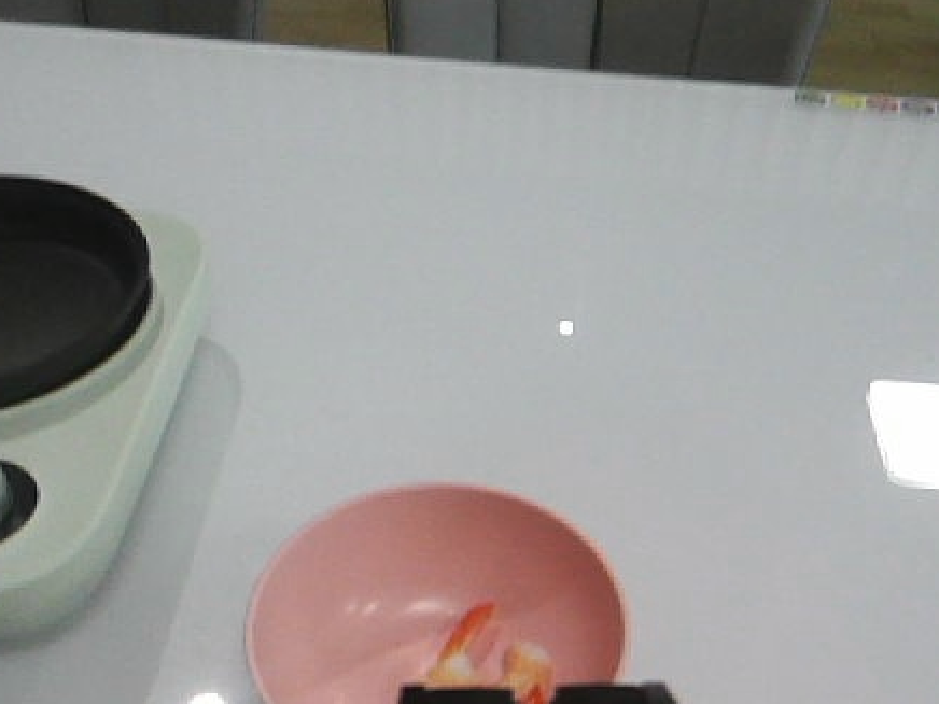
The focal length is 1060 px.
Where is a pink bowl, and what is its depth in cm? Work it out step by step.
Position in the image: (360, 599)
Endpoints: (255, 677), (593, 549)
Apparent span = √((593 − 255)² + (677 − 549)²) = 361 px
Physical span ≈ 13.2 cm
Distance = focal length × physical span / apparent span = 1060 × 13.2 / 361 = 38.8 cm
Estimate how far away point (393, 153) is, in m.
0.718
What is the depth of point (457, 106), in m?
0.774
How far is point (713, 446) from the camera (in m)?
0.530
